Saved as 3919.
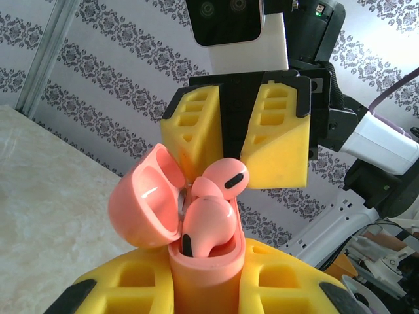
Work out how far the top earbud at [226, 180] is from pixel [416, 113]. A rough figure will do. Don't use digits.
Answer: eighty-two centimetres
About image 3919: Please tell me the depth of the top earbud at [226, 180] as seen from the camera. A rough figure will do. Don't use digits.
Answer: nine centimetres
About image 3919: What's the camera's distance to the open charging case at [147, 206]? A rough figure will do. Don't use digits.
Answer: six centimetres
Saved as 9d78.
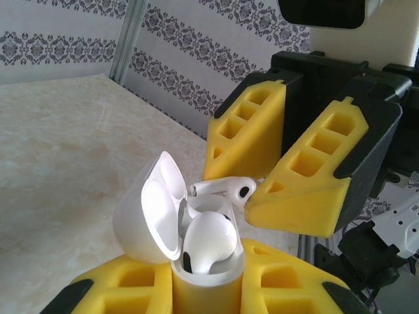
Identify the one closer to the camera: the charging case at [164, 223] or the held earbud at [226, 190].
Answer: the charging case
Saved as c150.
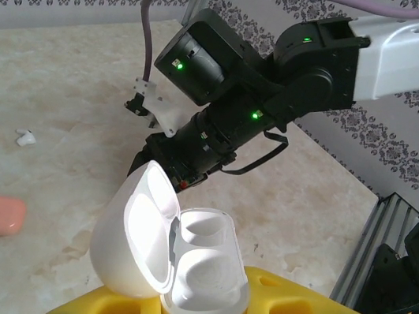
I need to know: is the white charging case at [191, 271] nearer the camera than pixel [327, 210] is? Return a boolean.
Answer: true
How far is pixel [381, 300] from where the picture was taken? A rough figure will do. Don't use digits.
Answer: forty-eight centimetres
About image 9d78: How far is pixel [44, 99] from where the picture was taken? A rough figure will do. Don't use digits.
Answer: fifty-six centimetres
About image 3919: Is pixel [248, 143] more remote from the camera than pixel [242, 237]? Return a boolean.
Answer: true
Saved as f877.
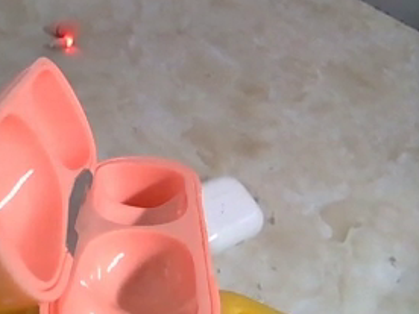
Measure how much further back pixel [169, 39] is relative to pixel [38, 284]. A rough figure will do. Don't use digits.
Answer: forty-four centimetres
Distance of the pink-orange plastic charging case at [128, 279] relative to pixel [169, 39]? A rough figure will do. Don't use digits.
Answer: forty-four centimetres
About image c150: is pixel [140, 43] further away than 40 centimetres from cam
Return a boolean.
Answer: true
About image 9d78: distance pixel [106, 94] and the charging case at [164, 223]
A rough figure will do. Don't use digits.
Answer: seventy-one centimetres
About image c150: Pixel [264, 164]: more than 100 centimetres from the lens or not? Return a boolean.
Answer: false
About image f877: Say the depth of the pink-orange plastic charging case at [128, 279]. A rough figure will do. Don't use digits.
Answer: eight centimetres
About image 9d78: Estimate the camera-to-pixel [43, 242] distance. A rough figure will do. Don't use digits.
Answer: thirty-two centimetres
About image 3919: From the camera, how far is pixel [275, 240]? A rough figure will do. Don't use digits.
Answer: eighty-one centimetres
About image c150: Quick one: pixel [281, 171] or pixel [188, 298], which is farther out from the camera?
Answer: pixel [281, 171]
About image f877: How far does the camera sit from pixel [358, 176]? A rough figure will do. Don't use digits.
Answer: forty-seven centimetres
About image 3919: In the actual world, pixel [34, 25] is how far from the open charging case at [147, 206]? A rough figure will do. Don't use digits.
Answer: eighty-two centimetres
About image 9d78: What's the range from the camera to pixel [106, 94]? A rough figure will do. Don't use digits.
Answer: seventy-one centimetres
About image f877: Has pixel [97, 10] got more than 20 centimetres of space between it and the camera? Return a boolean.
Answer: true
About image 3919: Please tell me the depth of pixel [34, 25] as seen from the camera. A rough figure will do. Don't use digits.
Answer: sixty-six centimetres
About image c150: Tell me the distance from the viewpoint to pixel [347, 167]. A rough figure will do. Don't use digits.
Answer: eighty-one centimetres
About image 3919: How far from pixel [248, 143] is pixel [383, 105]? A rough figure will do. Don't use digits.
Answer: seventy-four centimetres
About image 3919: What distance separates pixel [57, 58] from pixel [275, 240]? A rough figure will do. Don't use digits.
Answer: eighty-six centimetres
